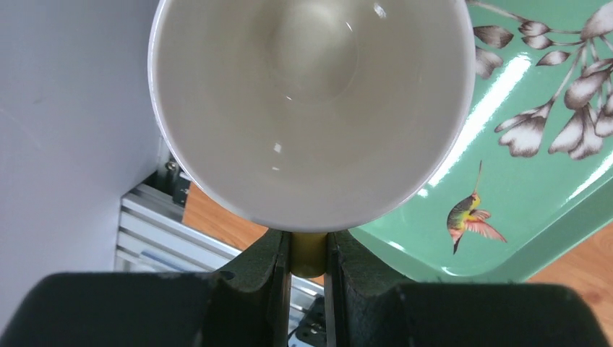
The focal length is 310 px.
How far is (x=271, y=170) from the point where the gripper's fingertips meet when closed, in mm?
55

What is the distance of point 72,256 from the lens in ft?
0.85

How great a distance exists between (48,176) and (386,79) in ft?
0.70

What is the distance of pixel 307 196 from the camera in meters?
0.10

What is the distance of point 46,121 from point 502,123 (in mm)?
271

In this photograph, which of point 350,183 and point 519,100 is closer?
point 350,183

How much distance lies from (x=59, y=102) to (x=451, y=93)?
20.7cm

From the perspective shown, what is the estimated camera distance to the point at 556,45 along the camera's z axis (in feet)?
0.56

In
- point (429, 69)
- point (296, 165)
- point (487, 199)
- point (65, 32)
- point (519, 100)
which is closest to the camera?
point (429, 69)

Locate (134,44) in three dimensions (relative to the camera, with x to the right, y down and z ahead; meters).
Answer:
(-0.123, -0.091, 0.214)

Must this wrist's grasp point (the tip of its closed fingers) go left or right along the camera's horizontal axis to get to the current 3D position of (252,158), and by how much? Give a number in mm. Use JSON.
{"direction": "left", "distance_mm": 17}

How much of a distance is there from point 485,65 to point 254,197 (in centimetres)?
16.5

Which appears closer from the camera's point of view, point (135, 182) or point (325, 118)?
point (325, 118)

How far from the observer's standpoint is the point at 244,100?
0.349ft

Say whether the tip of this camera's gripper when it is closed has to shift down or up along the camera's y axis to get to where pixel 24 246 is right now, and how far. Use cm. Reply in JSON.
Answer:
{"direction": "down", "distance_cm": 2.8}

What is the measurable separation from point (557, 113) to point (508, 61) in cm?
4.6

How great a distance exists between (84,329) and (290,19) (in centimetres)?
10.9

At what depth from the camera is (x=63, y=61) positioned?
0.548 ft

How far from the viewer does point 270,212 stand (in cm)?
8.9

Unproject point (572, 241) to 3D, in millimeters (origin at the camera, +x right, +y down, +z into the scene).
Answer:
(180, 45, 214)

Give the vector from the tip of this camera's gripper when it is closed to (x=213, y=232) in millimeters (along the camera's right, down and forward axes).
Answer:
(-93, 36, 150)

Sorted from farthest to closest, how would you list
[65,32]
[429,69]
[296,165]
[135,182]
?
[135,182], [65,32], [296,165], [429,69]

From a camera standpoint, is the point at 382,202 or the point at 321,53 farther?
the point at 321,53

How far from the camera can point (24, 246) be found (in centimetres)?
20.2

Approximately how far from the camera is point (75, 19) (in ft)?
0.53

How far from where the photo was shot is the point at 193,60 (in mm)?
86

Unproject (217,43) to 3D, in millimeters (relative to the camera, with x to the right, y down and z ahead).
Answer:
(-28, -39, 92)
